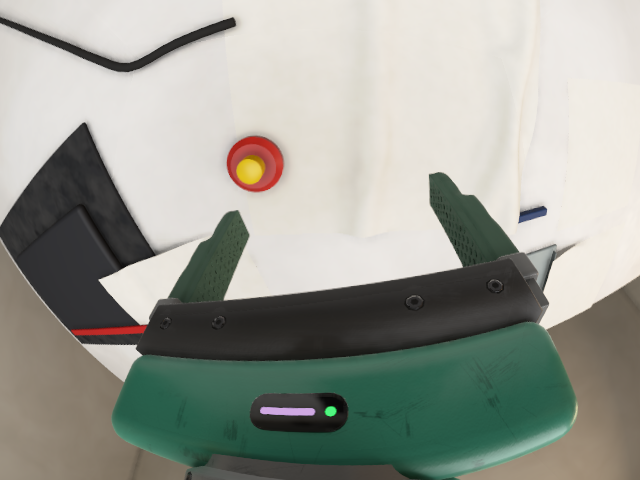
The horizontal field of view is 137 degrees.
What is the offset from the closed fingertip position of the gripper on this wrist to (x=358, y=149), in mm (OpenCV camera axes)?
(34, -78, 124)

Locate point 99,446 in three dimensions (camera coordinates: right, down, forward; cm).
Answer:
(-152.7, 143.0, 100.0)

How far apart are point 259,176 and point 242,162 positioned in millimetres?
23

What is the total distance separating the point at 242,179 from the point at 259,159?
1.10 inches

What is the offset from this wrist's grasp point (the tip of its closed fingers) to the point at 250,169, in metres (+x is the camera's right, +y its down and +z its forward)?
(-0.079, -0.053, 0.113)

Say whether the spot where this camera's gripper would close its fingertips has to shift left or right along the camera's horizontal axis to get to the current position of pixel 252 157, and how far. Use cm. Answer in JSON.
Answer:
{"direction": "left", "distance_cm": 7.8}

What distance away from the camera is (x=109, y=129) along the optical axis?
0.259 metres

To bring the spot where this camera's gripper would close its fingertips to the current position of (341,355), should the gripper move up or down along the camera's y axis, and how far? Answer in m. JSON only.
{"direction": "down", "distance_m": 0.044}

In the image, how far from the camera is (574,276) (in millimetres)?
387

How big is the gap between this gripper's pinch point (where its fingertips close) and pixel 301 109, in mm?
161

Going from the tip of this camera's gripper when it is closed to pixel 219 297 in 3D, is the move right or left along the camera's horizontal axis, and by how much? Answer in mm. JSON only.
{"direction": "left", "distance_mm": 55}

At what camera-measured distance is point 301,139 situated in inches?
10.91

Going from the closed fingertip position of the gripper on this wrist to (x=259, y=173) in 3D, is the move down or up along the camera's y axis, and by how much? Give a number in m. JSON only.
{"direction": "up", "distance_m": 0.049}

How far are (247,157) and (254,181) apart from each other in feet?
0.088

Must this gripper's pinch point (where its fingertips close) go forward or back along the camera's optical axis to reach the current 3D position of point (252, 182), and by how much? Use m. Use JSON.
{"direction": "forward", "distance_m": 0.122}

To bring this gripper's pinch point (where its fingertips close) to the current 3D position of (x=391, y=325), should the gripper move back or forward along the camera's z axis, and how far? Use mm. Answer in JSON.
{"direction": "back", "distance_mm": 97}

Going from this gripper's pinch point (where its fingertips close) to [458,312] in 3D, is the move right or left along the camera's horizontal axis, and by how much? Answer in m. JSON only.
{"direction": "right", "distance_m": 0.023}

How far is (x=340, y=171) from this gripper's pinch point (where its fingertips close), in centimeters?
15.7

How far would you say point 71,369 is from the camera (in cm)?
108.3

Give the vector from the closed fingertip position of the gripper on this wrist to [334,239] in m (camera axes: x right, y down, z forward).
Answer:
(0.011, 0.019, 0.197)
